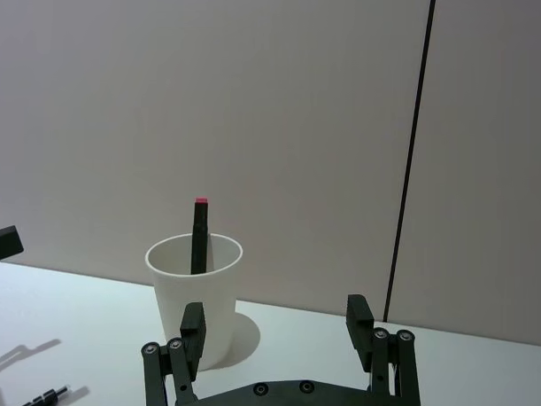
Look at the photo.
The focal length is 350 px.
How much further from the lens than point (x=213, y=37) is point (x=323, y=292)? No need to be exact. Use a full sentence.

Depth-wise, point (x=323, y=292) exceeds point (x=213, y=37) by 57 mm.

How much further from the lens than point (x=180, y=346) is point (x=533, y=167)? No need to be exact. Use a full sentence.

Depth-wise, point (x=533, y=167) exceeds point (x=180, y=346) by 177 mm.

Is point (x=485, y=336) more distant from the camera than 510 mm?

No

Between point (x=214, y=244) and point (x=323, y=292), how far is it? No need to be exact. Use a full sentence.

Point (x=323, y=292) and point (x=214, y=244) are 143 mm apart.

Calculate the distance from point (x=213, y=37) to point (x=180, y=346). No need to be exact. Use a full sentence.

Going straight from point (x=213, y=37) to point (x=180, y=346) covers 308 mm.

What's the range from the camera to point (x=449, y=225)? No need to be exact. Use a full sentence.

Point (x=449, y=225) appears at a camera distance of 351 mm.

